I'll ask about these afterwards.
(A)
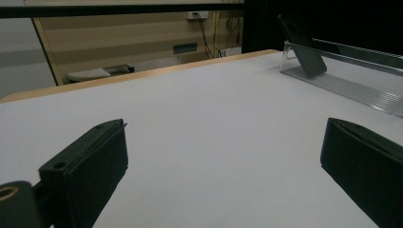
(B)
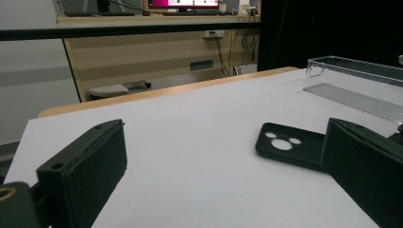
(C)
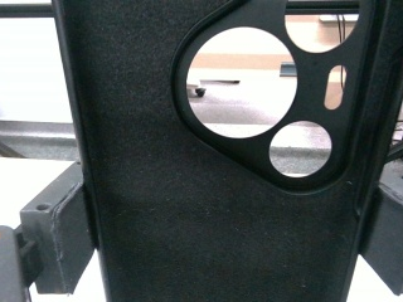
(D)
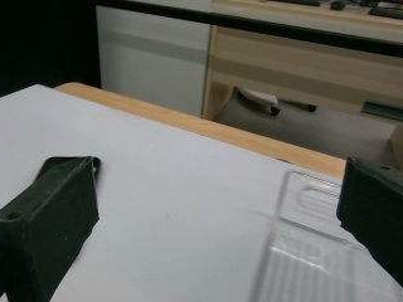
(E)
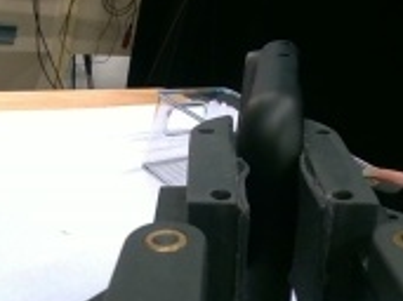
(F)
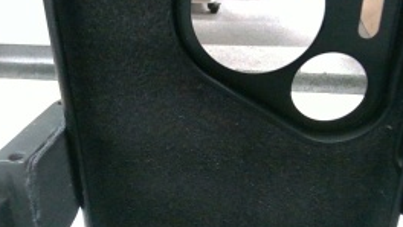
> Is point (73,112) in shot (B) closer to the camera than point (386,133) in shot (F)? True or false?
False.
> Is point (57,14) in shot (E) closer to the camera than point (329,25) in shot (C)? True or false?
False.
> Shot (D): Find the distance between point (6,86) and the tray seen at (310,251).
Approx. 1531 millimeters.
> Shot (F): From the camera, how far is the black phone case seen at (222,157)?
Approx. 76 millimeters.
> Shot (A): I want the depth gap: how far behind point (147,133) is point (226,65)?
Approx. 259 millimeters.
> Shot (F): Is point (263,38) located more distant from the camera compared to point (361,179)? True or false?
True.
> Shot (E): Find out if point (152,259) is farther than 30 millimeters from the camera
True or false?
True.
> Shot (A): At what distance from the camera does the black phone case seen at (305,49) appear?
Approx. 435 millimeters.
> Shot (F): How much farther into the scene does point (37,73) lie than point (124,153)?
Approx. 1405 millimeters.
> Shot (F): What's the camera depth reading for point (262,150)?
Approx. 75 millimeters.
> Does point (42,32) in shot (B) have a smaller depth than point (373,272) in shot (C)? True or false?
False.
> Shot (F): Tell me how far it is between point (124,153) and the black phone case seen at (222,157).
Approx. 22 millimeters.
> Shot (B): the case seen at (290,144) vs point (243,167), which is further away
The case seen at (290,144).
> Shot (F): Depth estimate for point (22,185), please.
Approx. 63 millimeters.
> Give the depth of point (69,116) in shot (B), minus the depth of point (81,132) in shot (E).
-123 millimeters.
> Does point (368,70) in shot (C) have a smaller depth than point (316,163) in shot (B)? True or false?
True.
